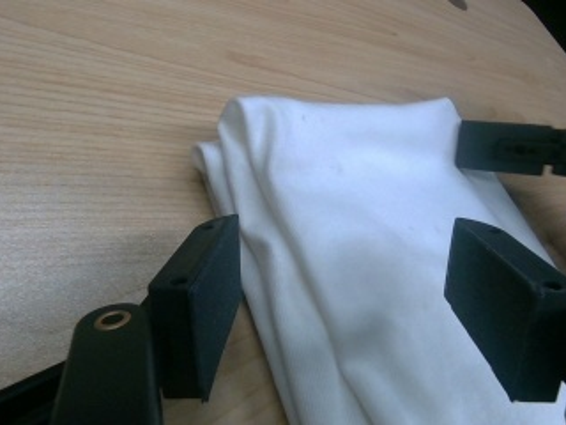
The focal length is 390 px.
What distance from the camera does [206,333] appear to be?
7.1cm

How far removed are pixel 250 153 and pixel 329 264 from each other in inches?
1.42

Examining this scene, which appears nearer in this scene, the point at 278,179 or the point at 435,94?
the point at 278,179

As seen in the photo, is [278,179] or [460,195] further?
[460,195]

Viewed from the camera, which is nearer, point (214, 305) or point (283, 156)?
point (214, 305)

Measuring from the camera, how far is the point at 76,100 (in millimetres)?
127

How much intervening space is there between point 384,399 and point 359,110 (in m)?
0.101

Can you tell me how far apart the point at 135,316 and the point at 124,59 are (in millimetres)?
113

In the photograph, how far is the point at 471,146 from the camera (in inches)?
7.06

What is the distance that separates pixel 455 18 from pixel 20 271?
38.9 centimetres

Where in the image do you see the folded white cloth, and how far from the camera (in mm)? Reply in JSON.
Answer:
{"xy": [358, 231], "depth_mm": 110}

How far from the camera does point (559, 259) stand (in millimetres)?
215

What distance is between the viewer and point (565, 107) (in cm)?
37.2

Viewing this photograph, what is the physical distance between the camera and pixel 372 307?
0.097 m

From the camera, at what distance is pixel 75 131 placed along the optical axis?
121 mm

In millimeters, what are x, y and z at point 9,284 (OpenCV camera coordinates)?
(-64, 17, 94)

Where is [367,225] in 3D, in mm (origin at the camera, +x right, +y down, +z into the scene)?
(26, 4, 116)

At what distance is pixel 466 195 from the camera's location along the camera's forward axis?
0.172m
